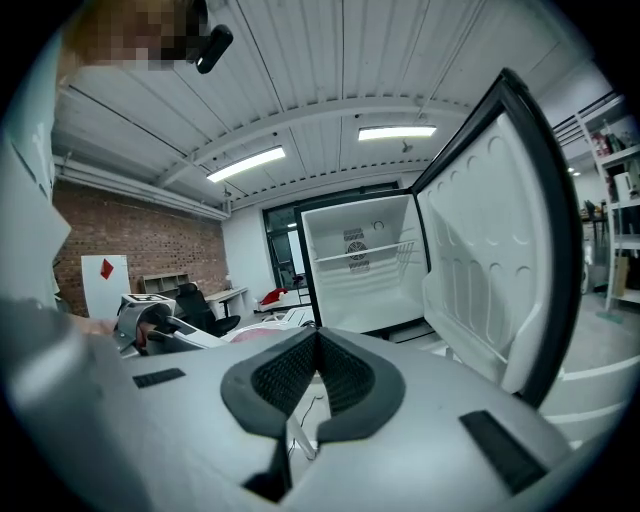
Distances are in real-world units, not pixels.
How far is point [367, 130] located from point [377, 144]? -> 1.09 metres.
Estimate the camera's range to point [367, 130]. -> 1.59 metres.
So how far away from us is point [375, 321] in this picture? -> 0.50 metres.
